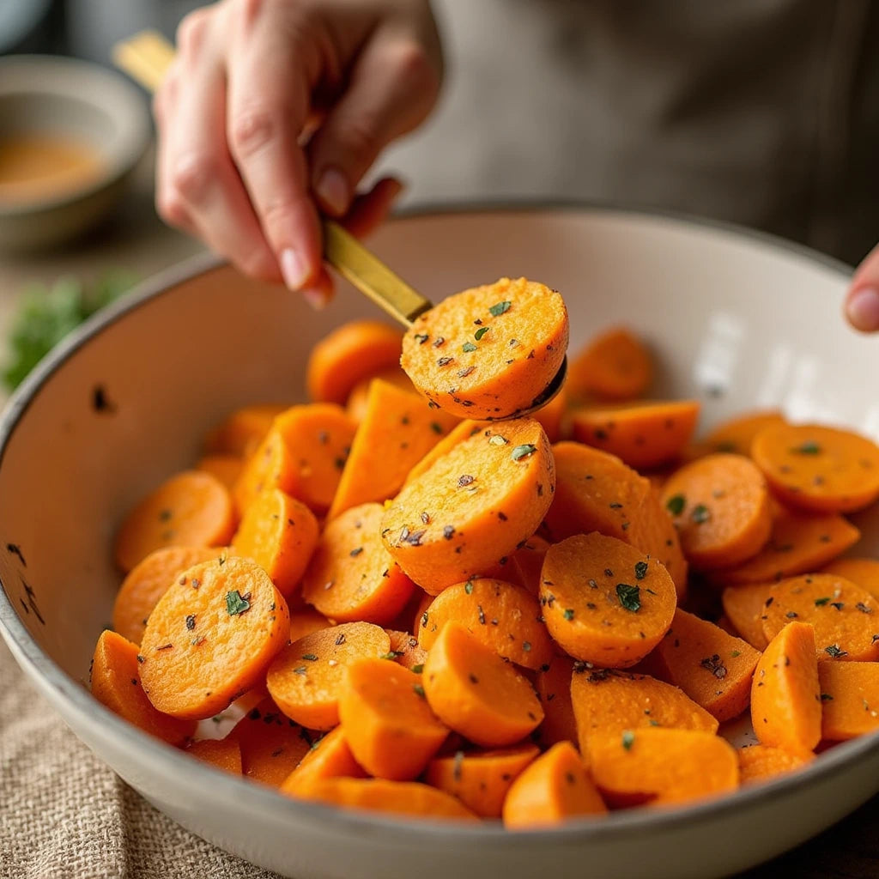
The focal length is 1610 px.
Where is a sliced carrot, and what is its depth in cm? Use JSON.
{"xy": [386, 797], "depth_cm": 40.7}
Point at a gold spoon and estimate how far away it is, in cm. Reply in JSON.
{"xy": [337, 241], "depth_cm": 54.2}
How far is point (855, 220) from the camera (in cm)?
73.6
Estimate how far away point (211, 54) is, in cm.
56.9
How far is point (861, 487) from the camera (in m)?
0.534
